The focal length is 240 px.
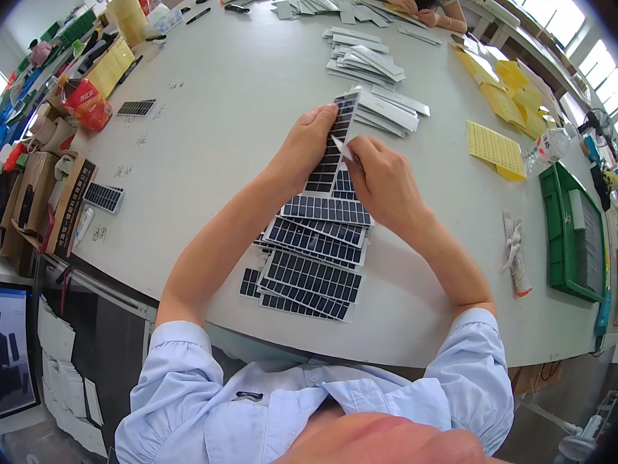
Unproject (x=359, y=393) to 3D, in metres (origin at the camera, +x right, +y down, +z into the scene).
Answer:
(0.049, 0.150, 0.182)

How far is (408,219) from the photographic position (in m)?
0.246

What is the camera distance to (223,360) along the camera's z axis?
19.99 inches

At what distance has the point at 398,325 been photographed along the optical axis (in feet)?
1.093

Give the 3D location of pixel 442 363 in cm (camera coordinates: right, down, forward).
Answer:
(15.7, 15.1, 21.4)

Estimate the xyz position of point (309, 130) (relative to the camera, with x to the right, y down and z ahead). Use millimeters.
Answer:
(2, -105, 232)

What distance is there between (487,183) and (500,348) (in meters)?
0.365

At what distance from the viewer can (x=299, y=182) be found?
10.02 inches

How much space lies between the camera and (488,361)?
0.168 meters

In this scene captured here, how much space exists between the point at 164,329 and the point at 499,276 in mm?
557

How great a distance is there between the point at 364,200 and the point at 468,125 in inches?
16.91

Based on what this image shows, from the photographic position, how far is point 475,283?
0.867 ft

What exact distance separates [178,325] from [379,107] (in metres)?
0.471

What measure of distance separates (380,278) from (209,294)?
0.248 m

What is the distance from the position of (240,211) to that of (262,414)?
0.667ft

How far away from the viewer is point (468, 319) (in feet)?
0.808

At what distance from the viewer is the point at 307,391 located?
0.683 feet

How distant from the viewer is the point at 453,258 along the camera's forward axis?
25.6cm
